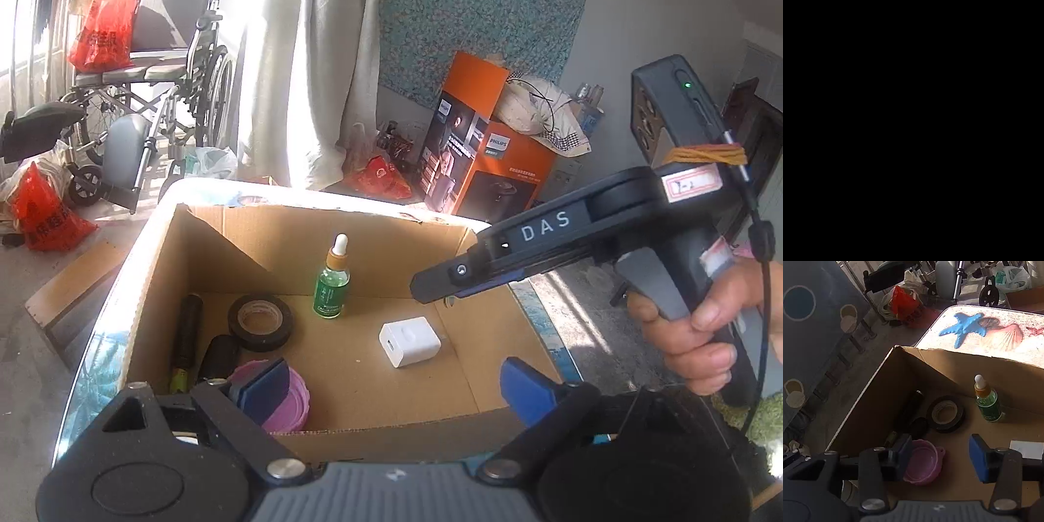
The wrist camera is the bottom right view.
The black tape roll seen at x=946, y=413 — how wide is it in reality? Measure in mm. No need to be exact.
68
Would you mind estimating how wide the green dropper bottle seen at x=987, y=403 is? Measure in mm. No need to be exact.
33
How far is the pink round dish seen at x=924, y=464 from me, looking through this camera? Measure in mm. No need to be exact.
349
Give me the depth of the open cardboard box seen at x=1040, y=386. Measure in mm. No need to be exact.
277
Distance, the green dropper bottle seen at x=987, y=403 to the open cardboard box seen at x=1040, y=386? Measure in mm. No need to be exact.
81
